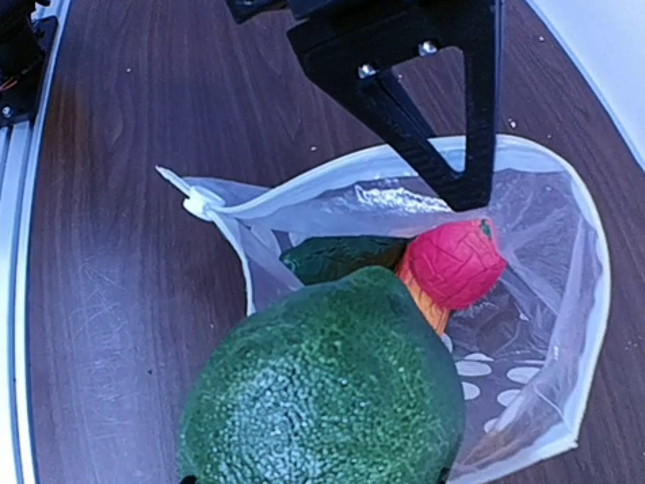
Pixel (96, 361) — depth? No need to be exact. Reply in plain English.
The camera sees pixel (96, 361) at a depth of 34 centimeters.
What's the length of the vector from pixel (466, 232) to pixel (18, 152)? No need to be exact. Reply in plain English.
The direct distance between pixel (466, 232) and pixel (18, 152) works out to 46 centimeters.
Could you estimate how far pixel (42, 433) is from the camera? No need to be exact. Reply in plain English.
Pixel (42, 433) lies at roughly 30 centimeters from the camera.
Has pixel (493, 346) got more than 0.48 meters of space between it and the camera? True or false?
False.
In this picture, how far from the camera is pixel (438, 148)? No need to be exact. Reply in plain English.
The range from the camera to pixel (438, 148) is 16 centimeters.
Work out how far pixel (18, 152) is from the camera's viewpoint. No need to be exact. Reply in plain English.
Relative to the camera, pixel (18, 152) sits at a depth of 42 centimeters.
